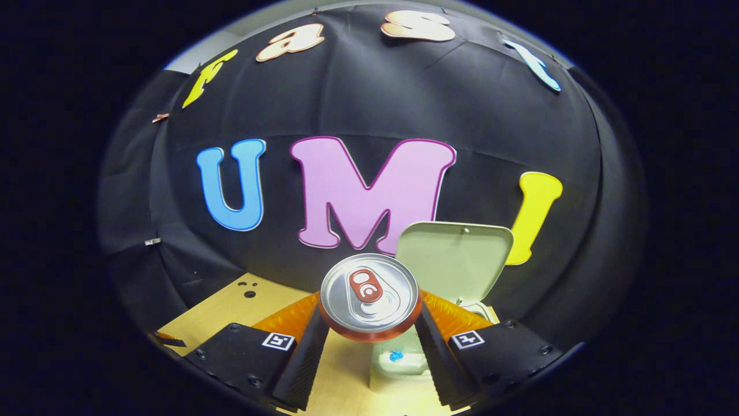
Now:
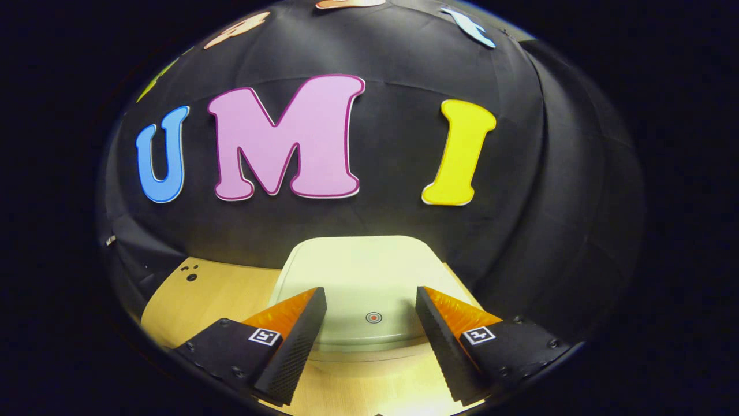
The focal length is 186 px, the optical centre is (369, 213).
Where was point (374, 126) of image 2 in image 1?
[461, 199]
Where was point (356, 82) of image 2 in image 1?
[448, 151]
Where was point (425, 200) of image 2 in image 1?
hidden
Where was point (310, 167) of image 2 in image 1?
[398, 232]
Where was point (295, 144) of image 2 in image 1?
[386, 210]
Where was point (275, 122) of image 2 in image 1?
[367, 185]
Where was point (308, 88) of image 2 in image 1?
[401, 152]
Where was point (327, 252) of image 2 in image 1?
hidden
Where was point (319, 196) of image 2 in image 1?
hidden
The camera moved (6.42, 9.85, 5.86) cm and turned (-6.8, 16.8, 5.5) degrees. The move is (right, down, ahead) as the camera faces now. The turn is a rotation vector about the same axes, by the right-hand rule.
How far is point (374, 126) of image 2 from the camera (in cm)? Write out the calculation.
Match in image 1: (461, 199)
Lens distortion: too large to triangulate
Estimated depth ≈ 32.4 cm
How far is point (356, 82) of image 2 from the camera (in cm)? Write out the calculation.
Match in image 1: (448, 151)
Lens distortion: too large to triangulate
Estimated depth ≈ 26.8 cm
